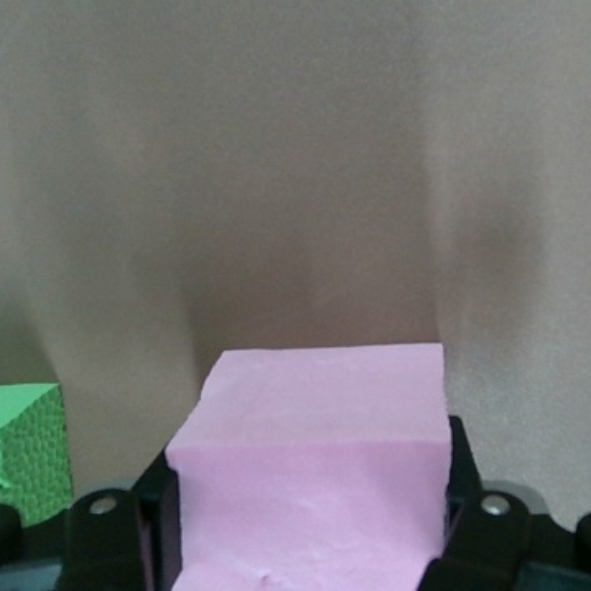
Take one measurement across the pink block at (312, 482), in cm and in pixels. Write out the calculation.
Physical span ≈ 5.4 cm
Edges: (180, 485), (447, 479)
Span in pixels = sqrt((447 - 180)^2 + (485 - 479)^2) = 267 px
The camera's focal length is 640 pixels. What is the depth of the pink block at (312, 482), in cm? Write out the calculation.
Depth = focal length * physical span / span in pixels = 640 * 5.4 / 267 = 12.9 cm
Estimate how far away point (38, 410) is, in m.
0.175
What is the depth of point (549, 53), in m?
0.166
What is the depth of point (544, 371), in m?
0.177
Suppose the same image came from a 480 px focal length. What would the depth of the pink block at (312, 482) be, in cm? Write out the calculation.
Depth = focal length * physical span / span in pixels = 480 * 5.4 / 267 = 9.7 cm
